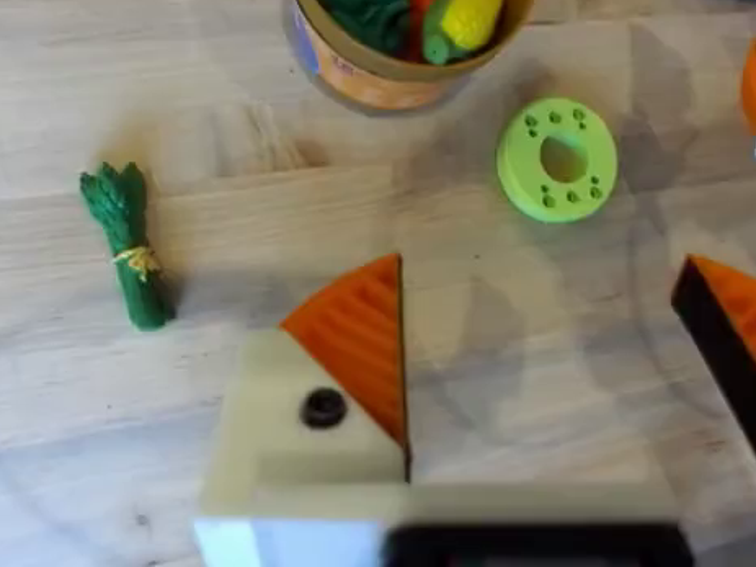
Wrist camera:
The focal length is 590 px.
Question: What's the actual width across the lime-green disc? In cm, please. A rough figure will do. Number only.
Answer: 9

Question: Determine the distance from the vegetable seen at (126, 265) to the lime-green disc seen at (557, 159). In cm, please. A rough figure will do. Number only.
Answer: 30

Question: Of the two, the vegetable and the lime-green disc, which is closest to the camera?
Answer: vegetable

